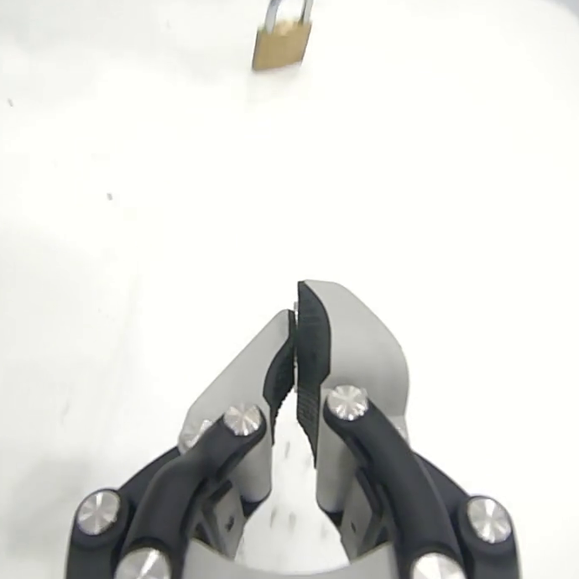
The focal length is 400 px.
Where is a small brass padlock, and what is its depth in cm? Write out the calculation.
Position in the image: (282, 46)
Opposite edges: (263, 22), (311, 29)
Span in pixels = sqrt((311 - 263)^2 + (29 - 22)^2) = 49 px
Actual span: about 3.6 cm
Depth = focal length * actual span / span in pixels = 400 * 3.6 / 49 = 29.4 cm
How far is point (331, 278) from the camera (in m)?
0.247
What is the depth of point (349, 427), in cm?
8.0
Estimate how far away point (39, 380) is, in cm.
19.2
